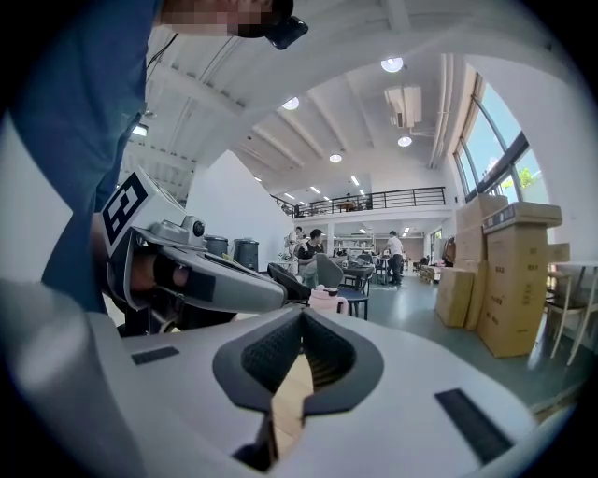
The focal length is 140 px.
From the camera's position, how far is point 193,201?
224.1 cm

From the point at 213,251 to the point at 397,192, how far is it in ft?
21.752

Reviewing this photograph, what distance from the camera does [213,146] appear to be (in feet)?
5.875

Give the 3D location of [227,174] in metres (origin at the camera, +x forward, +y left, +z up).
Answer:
(3.036, 1.834, 1.560)

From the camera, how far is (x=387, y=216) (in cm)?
510.6

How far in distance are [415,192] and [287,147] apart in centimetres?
586.6

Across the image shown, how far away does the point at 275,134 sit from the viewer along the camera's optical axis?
503.4cm

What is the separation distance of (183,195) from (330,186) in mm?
6350

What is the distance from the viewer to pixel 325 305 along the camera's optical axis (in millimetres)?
426

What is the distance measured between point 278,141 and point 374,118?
3913 millimetres

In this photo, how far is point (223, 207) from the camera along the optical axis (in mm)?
3000

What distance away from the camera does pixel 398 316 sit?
1.535 meters

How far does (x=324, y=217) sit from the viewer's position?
6629mm

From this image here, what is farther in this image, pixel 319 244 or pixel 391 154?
pixel 391 154

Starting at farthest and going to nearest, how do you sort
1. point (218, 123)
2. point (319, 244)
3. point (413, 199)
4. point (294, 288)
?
1. point (413, 199)
2. point (319, 244)
3. point (218, 123)
4. point (294, 288)

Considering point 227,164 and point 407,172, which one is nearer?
point 227,164

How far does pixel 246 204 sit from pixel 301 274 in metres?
2.678

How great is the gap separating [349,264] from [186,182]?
4147 millimetres

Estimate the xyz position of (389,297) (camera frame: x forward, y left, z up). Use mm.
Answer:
(2366, -1681, -1160)

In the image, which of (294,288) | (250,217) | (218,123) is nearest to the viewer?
(294,288)

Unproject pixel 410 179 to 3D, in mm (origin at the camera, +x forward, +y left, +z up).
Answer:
(4809, -4532, 2441)

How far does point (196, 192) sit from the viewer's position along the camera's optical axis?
228.3cm

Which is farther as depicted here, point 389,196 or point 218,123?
point 389,196
